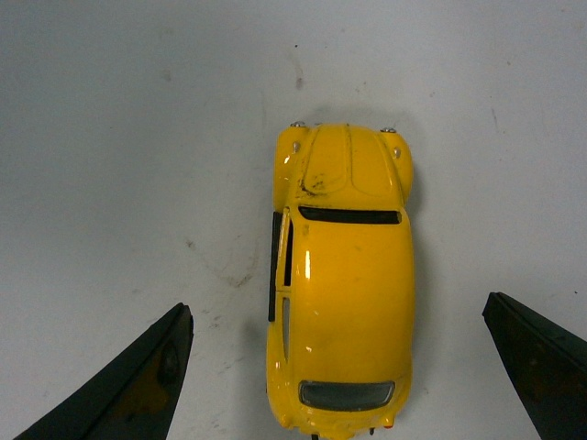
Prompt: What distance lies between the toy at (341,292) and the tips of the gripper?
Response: 0.008 metres from the fingertips.

